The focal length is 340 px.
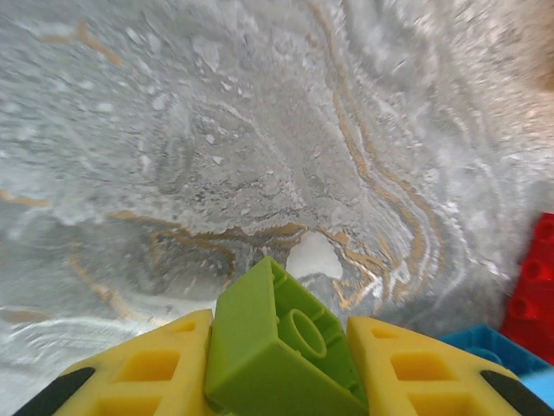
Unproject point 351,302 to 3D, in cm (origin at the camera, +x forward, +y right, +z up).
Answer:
(12.7, 2.6, -3.5)

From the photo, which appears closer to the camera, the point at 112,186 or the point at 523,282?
the point at 112,186

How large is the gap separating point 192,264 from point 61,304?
4.2cm

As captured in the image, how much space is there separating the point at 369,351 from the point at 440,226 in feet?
0.253

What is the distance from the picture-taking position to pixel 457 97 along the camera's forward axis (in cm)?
12.3

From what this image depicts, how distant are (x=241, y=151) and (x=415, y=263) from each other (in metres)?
0.078

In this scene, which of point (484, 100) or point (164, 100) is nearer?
point (164, 100)

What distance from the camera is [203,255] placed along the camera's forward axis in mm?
113

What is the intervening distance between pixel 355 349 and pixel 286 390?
0.019 m

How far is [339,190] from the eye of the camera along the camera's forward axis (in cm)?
11.9

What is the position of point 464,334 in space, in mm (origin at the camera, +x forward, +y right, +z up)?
(137, 74, -51)

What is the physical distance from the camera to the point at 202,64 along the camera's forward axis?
104 mm

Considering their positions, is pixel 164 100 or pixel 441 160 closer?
pixel 164 100

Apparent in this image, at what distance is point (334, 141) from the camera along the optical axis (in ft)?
0.381

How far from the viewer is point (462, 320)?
139 mm

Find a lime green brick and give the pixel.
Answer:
(290, 342)

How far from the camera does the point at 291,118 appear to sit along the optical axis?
0.112m

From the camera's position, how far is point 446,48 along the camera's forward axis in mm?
119
